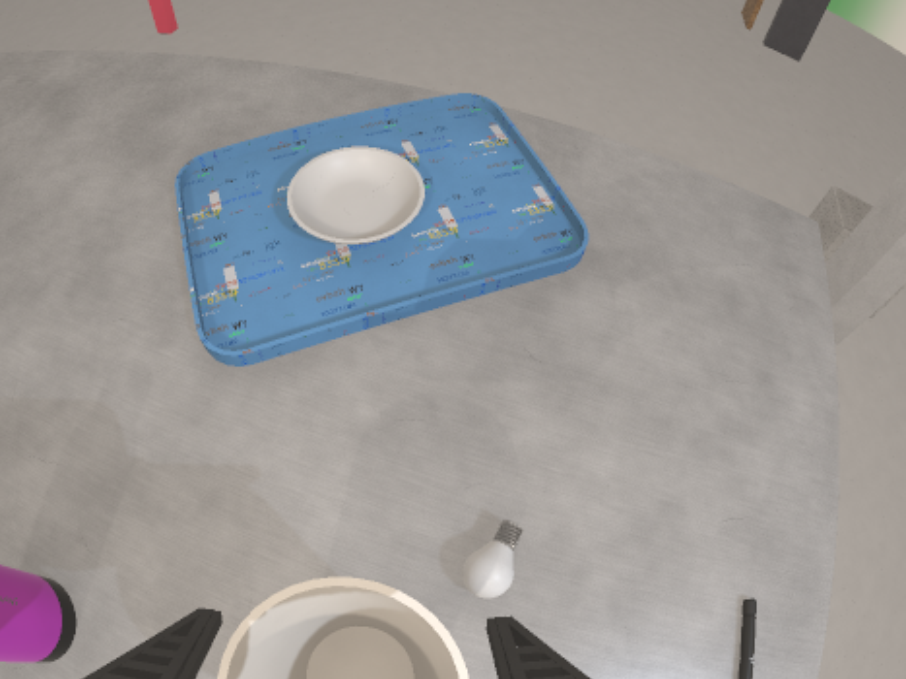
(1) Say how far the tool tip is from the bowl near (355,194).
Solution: 29.4 cm
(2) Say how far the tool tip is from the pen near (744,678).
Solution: 23.3 cm
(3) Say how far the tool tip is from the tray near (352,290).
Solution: 22.8 cm
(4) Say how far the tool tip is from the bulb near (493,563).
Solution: 12.0 cm
